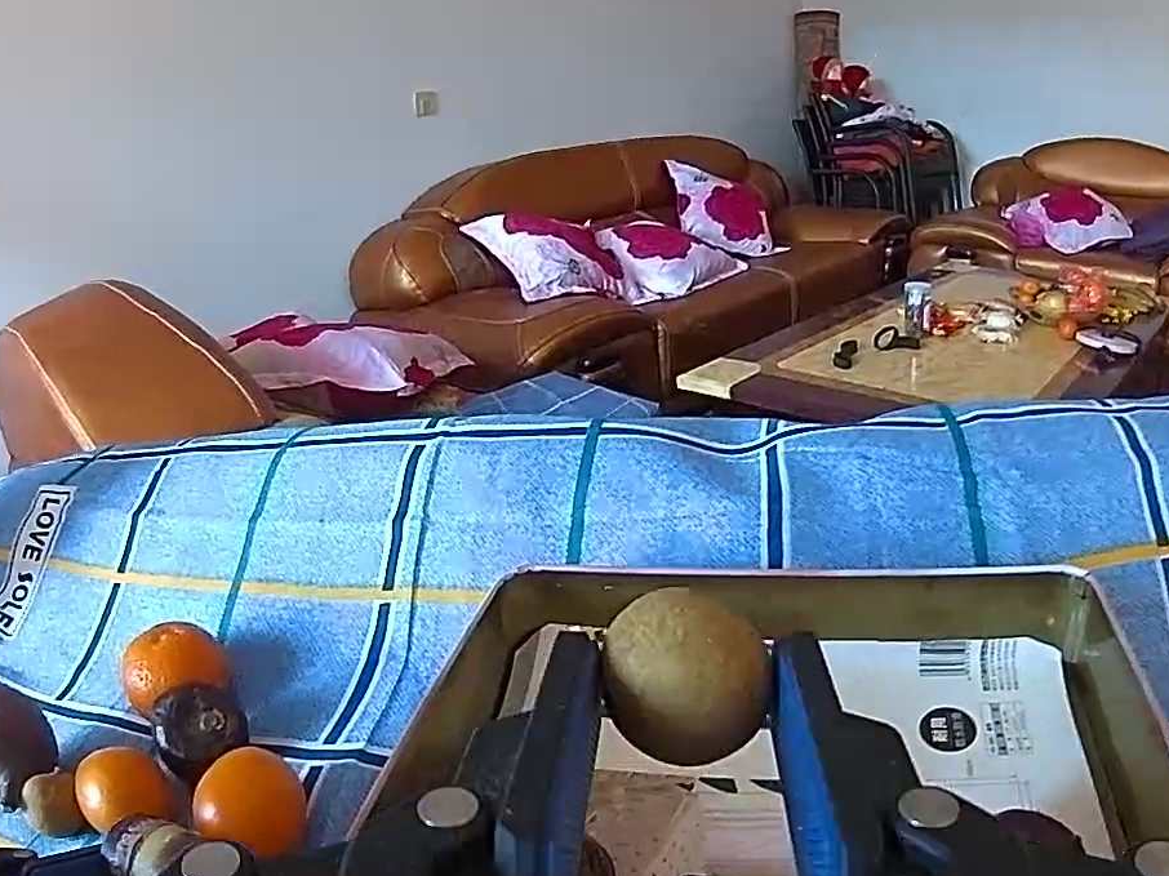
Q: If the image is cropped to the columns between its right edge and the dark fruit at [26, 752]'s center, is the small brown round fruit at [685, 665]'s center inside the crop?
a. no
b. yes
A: b. yes
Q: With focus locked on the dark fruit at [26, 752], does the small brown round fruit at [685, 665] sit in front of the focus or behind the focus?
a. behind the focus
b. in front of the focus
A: b. in front of the focus
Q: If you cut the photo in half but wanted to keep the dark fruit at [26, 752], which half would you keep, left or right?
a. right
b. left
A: b. left
